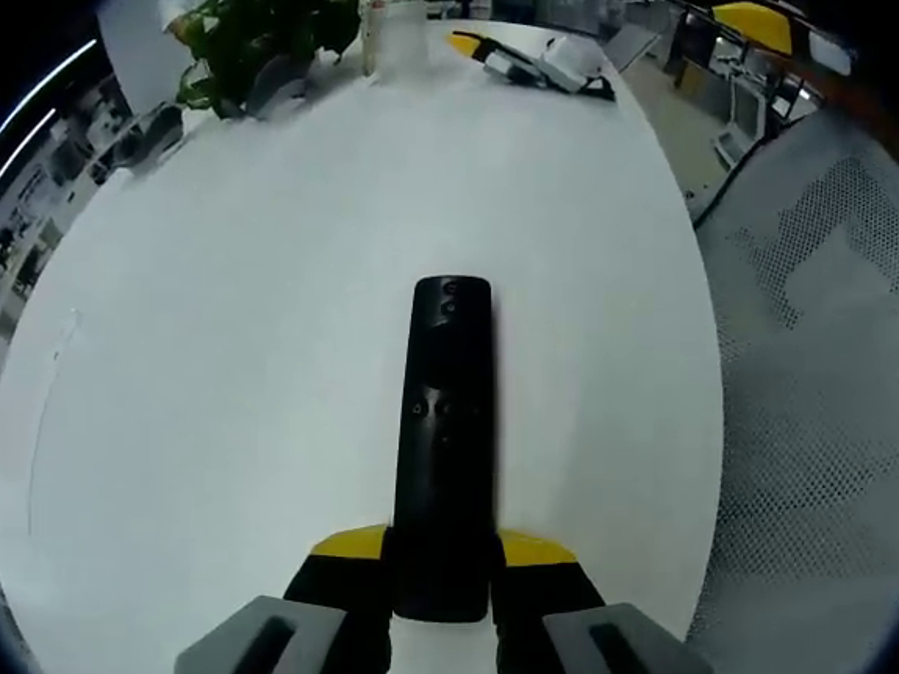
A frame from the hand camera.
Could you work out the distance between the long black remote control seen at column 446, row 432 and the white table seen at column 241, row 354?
0.125 m

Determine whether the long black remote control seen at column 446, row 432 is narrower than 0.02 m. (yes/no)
no

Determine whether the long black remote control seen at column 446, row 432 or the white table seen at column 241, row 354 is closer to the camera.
the long black remote control

